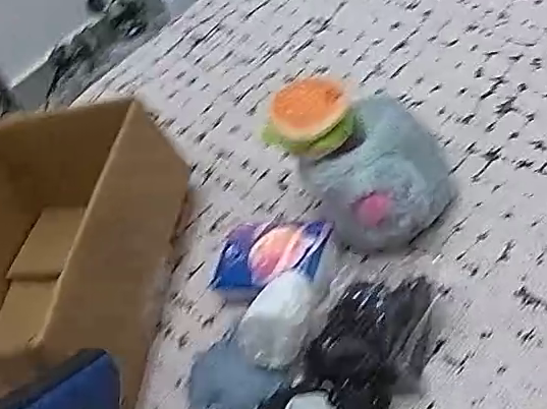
<question>If you swept your gaze across the photo from one side edge to the other, which edge, right or left, should you start from to reach the grey-blue plush as early as possible?</question>
<answer>right</answer>
<question>Were the grey-blue plush and the white roll swapped, would the camera then see the grey-blue plush to the right or left of the white roll?</question>
<answer>left</answer>
<question>With a gradient filter shading the lower part of the frame, which of the white roll or the grey-blue plush receives heavier shading?</question>
<answer>the white roll</answer>
